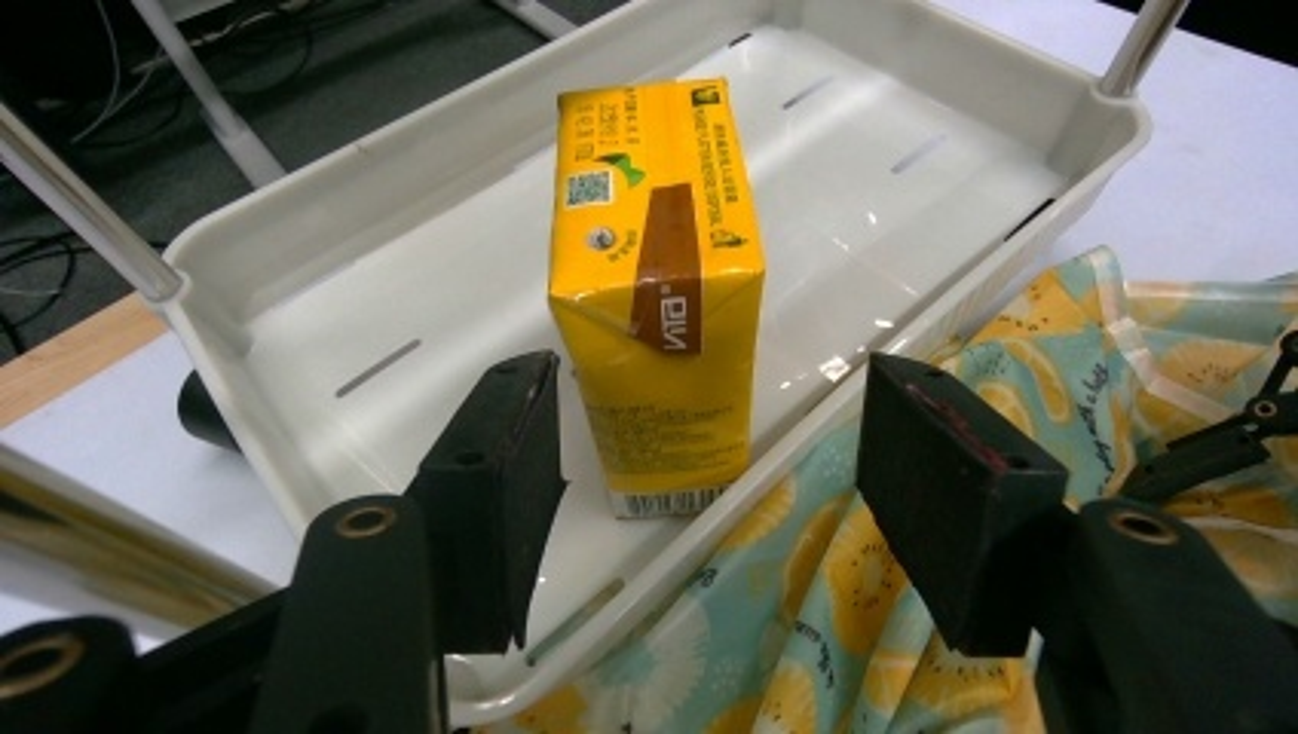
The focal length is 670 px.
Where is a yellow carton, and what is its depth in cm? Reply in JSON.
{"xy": [656, 246], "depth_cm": 12.3}
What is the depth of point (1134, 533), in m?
0.065
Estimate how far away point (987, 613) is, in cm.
7.4
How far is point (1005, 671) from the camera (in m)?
0.168
